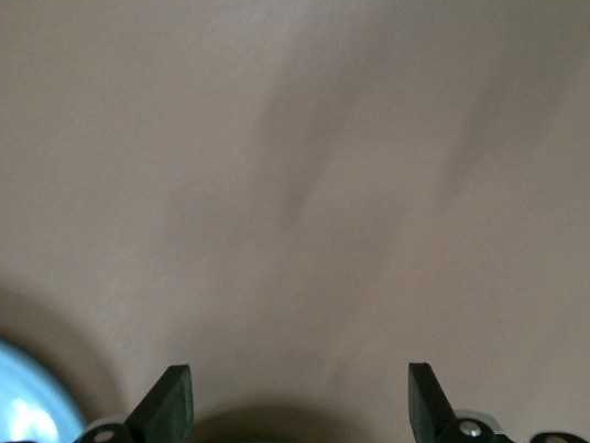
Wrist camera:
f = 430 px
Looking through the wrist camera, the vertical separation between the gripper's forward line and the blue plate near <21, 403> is 5.8 cm down.
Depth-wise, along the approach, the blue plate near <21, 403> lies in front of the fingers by 7.9 cm.
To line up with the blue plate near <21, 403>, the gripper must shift left.
